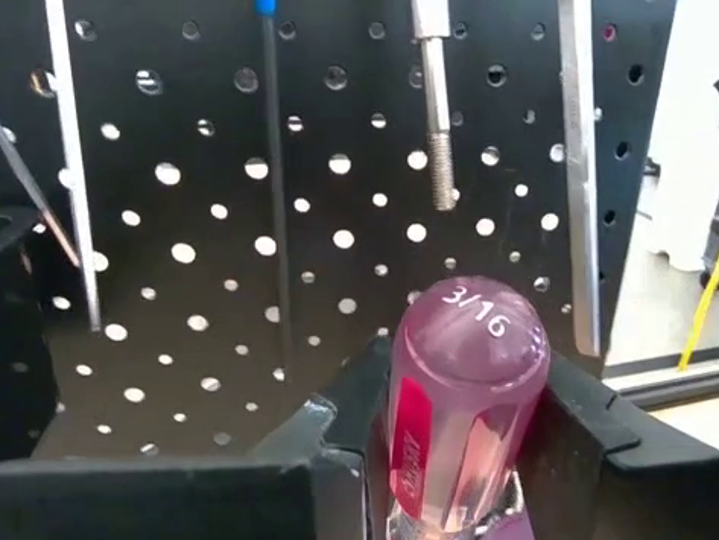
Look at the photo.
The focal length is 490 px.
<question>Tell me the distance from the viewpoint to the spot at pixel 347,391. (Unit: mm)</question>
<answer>About 77 mm.</answer>
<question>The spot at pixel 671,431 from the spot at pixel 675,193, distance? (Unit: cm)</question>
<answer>About 291.2 cm.</answer>
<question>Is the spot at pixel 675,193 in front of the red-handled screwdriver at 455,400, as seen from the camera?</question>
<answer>no</answer>
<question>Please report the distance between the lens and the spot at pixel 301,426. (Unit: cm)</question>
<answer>6.6 cm, roughly.</answer>
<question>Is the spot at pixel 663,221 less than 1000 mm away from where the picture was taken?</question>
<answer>no</answer>
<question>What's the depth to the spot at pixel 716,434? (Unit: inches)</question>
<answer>Depth: 16.5 in.</answer>
